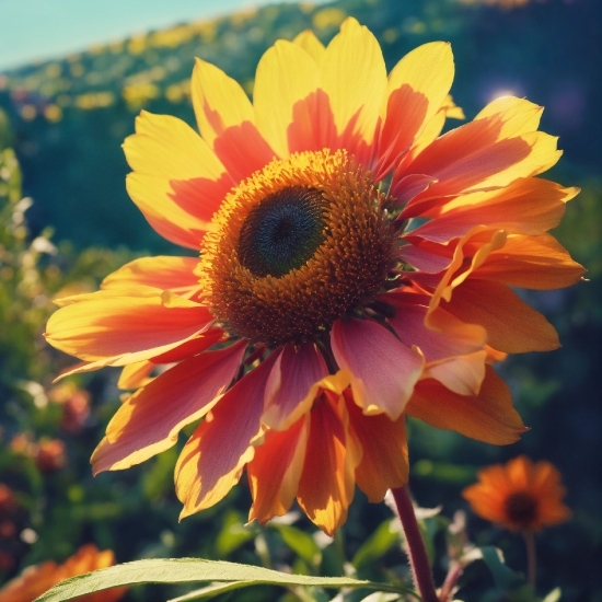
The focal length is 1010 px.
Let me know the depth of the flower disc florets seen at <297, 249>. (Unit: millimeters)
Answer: Estimated at 247 mm.
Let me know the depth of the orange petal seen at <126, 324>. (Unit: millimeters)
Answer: Estimated at 246 mm.
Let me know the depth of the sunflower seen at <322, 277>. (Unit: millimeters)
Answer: Estimated at 237 mm.
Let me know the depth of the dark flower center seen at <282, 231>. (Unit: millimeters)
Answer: Estimated at 246 mm.
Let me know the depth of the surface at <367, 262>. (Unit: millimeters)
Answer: Estimated at 237 mm.
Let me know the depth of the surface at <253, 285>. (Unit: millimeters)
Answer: Estimated at 247 mm.
